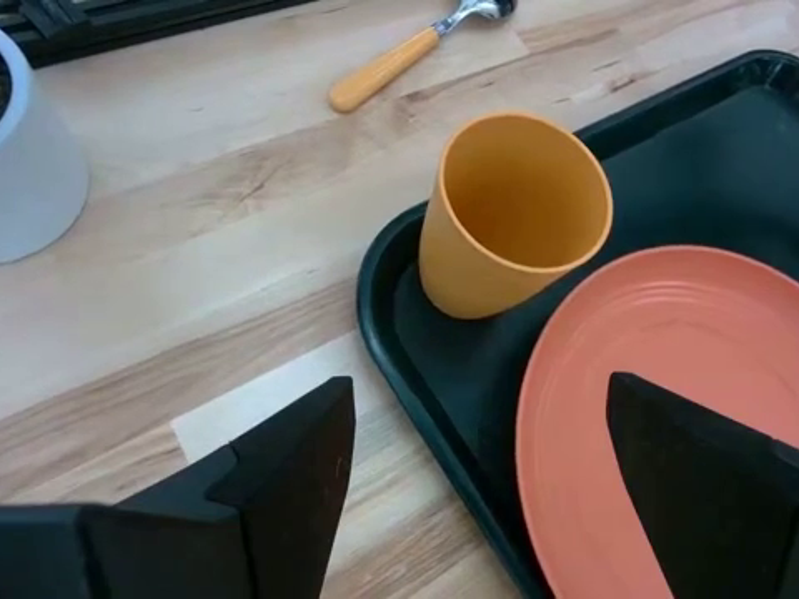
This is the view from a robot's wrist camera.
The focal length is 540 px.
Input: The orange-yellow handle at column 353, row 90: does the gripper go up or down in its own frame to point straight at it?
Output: The gripper should go up.
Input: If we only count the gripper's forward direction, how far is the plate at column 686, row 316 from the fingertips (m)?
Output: 0.217 m.
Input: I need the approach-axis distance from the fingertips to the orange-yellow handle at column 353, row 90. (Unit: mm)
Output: The orange-yellow handle at column 353, row 90: 281 mm.
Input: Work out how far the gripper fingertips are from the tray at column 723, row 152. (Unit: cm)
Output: Roughly 40.7 cm.
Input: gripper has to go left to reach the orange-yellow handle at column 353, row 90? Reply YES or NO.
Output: YES
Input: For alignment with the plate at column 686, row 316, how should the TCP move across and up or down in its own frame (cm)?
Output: Move 14.9 cm right and 6.6 cm down.
